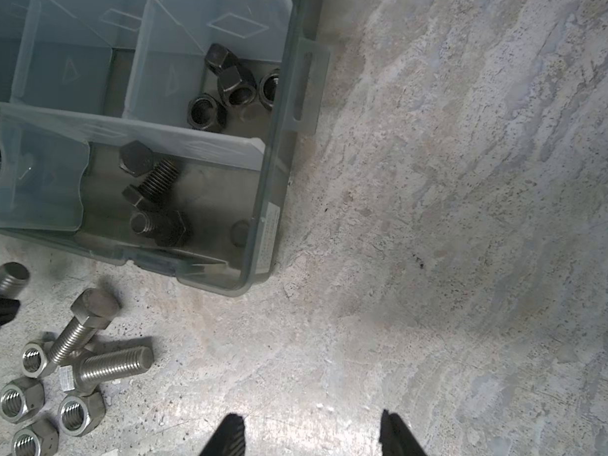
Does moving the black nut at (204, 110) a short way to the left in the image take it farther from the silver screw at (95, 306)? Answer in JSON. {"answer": "no"}
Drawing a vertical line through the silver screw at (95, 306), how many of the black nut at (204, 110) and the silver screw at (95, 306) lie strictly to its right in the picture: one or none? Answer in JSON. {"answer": "one"}
